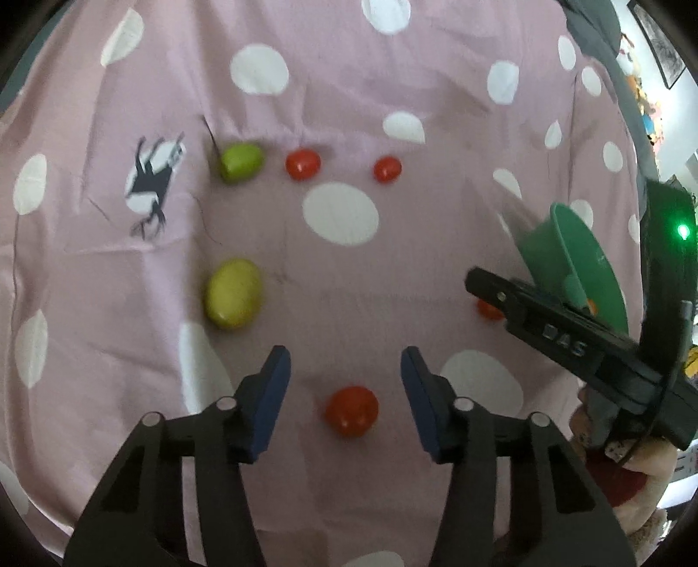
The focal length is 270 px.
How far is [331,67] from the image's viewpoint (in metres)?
0.229

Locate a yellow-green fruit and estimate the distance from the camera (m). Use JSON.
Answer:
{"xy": [234, 292], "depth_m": 0.136}

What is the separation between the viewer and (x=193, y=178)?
158mm

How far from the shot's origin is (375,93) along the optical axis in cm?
26.6

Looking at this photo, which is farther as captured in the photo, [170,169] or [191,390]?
[170,169]

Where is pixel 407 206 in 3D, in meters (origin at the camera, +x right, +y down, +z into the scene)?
(0.058, -0.079, 0.255)

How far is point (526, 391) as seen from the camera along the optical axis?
0.581 feet

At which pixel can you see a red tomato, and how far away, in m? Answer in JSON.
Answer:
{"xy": [351, 411], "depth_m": 0.132}

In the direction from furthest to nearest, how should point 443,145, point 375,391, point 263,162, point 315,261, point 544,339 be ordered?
1. point 443,145
2. point 263,162
3. point 315,261
4. point 375,391
5. point 544,339

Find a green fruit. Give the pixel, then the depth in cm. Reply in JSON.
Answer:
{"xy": [241, 162], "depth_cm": 19.0}

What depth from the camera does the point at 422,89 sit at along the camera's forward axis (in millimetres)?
263

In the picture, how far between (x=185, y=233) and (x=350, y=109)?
237 millimetres

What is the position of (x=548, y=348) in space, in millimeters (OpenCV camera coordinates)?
(83, 26, 87)

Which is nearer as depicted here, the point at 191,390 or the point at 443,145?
the point at 191,390

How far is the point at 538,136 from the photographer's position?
340 mm

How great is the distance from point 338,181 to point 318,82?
134mm

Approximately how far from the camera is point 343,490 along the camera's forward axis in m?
0.124

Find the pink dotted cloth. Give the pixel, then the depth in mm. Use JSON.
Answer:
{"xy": [349, 109], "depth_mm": 263}

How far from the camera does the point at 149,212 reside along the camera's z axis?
16.3 cm

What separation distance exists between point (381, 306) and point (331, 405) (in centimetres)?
8.4

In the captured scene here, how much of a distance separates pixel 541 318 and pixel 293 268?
0.157 metres
